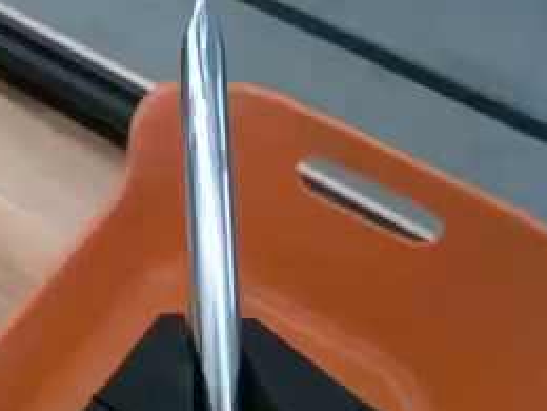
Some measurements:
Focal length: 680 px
[request] Give me the range from the camera to the spot at <215, 390>.
[reply] 8.4 centimetres or so.
[request] Give me the range from the camera to the spot at <493, 334>.
[reply] 21.7 centimetres or so.
[request] Give me the range from the camera to the spot at <34, 279>.
[reply] 24.2 centimetres or so.
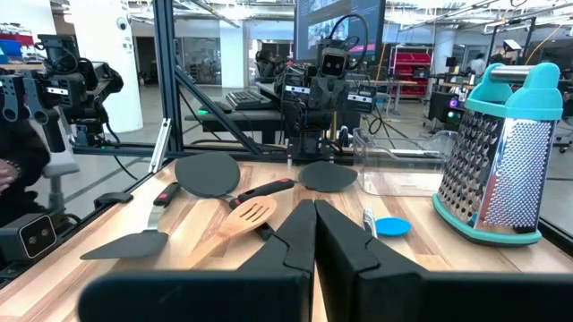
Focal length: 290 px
[request] Give me the range from the camera to the spot at <423, 164>.
[reply] 61.7 centimetres or so.
[request] Give me the range from the camera to the spot at <124, 14>.
[reply] 345.8 centimetres or so.
[request] Give me the range from the camera to the spot at <137, 132>.
[reply] 363.5 centimetres or so.
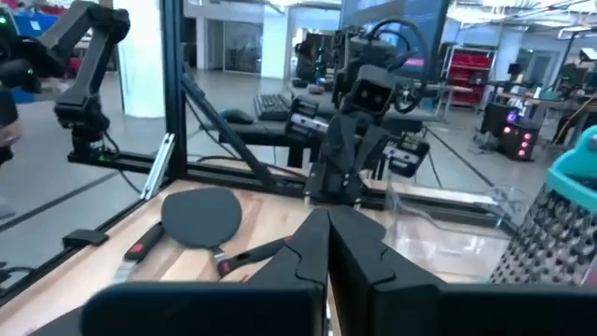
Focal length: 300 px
[request] Give me the range from the camera to the spot at <143, 139>.
[reply] 308.9 centimetres or so.
[request] Give me the range from the camera to the spot at <62, 206>.
[reply] 209.7 centimetres or so.
[request] Give me the range from the camera to the spot at <500, 136>.
[reply] 453.8 centimetres or so.
